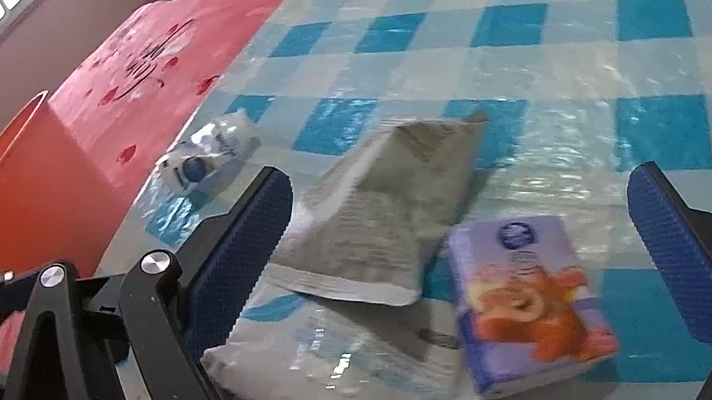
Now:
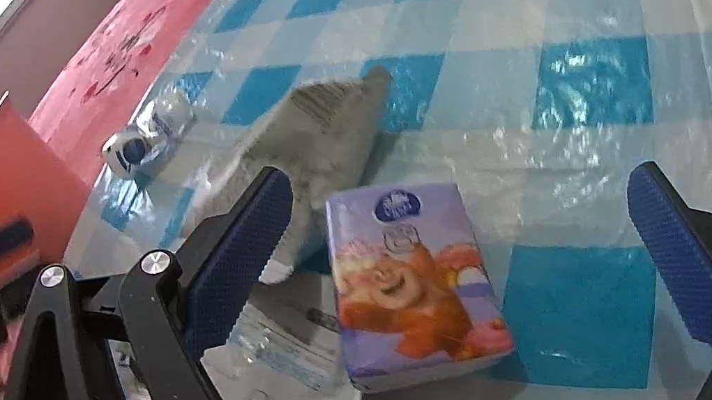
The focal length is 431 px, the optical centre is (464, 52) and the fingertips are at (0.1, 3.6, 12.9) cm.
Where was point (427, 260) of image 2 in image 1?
[547, 281]
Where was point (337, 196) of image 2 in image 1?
[460, 227]
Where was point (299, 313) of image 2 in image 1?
[412, 334]
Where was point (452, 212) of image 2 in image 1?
[560, 241]
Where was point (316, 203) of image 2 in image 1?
[420, 232]
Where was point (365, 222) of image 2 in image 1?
[493, 250]
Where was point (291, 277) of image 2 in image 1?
[418, 300]
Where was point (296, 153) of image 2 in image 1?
[399, 186]
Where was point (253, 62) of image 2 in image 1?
[321, 91]
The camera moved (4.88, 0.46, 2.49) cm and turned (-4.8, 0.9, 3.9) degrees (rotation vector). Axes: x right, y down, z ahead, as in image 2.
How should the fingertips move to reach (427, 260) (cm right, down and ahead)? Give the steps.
In image 1: (547, 281)
Lens distortion: too large to triangulate
Estimated depth ≈ 13.3 cm
Right of the camera ≈ -1.3 cm
Down from the camera ≈ 7.1 cm
From the fingertips = (right, down, depth) − fingertips = (-1.3, 7.1, 13.3) − (0.1, 3.6, 12.9) = (-1.4, 3.5, 0.4) cm
Would closing now pinch that exact spot? no
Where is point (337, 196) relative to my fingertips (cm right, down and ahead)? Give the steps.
In image 1: (460, 227)
Lens distortion: too large to triangulate
Estimated depth ≈ 15.2 cm
Right of the camera ≈ -4.8 cm
Down from the camera ≈ 5.5 cm
From the fingertips = (right, down, depth) − fingertips = (-4.8, 5.5, 15.2) − (0.1, 3.6, 12.9) = (-4.9, 1.9, 2.3) cm
Would closing now pinch that exact spot? no
